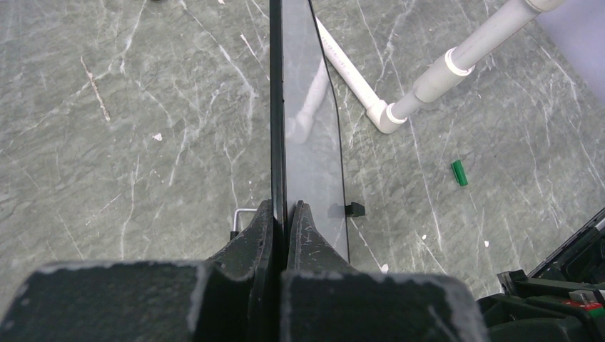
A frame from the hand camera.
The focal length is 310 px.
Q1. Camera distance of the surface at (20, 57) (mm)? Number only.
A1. 401

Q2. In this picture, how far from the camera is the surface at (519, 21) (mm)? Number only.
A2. 255

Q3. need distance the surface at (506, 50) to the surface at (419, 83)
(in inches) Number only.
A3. 14.9

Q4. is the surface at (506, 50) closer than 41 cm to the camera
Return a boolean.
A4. False

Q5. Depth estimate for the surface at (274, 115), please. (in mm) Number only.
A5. 136

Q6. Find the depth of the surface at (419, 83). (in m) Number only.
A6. 0.365

